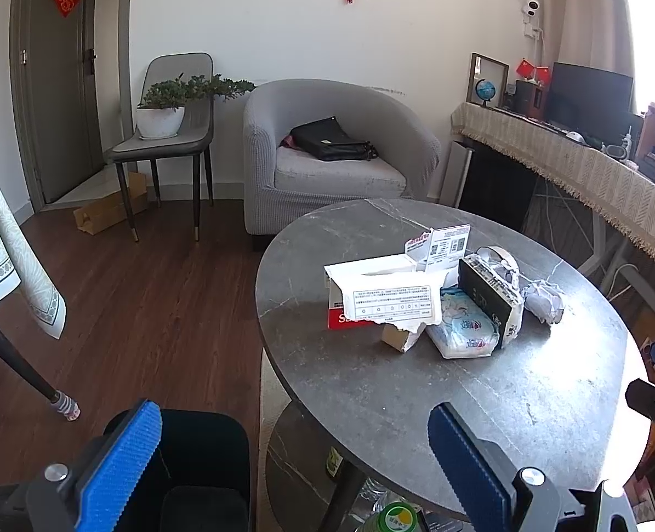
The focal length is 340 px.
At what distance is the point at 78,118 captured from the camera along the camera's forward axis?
186.9 cm

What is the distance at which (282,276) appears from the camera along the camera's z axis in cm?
31.5

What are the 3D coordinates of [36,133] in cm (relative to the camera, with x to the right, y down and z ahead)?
(-184.2, -96.9, 146.4)

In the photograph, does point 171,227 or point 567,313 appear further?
point 171,227

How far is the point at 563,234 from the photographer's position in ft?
4.640

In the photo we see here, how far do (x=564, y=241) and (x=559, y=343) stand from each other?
1507mm

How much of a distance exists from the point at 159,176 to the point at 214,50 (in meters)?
0.761

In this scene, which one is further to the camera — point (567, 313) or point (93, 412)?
point (93, 412)

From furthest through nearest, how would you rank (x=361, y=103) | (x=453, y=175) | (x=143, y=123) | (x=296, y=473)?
(x=453, y=175), (x=361, y=103), (x=143, y=123), (x=296, y=473)

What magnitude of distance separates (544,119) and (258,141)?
1567mm

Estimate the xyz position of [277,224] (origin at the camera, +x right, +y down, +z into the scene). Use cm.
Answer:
(-18.3, -15.5, 122.7)

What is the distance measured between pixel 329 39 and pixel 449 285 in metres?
1.560

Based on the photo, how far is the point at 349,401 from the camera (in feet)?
0.677

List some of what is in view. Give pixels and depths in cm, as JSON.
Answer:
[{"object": "floor", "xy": [152, 302], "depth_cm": 102.4}, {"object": "bin", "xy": [184, 486], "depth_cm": 53.3}]

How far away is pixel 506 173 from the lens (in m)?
1.539

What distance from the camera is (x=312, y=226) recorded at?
414mm

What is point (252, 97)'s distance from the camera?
118.3cm

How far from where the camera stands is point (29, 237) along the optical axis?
4.400ft
